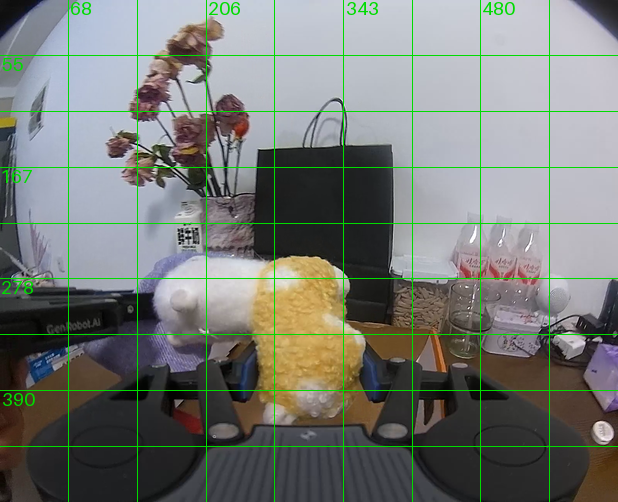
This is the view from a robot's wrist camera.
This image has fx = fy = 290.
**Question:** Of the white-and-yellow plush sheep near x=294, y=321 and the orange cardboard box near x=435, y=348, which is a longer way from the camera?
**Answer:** the orange cardboard box

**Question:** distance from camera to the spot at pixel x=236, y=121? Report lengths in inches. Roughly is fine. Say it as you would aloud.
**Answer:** seventeen inches

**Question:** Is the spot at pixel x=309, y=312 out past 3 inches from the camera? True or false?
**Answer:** true

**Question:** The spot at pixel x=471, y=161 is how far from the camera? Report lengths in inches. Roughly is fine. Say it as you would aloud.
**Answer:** eighteen inches

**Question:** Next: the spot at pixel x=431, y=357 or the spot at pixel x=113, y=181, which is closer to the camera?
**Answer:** the spot at pixel x=431, y=357

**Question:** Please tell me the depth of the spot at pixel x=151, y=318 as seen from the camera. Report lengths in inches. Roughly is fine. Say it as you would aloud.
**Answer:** seven inches

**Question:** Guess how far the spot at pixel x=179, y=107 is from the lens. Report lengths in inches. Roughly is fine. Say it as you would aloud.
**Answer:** twenty-five inches

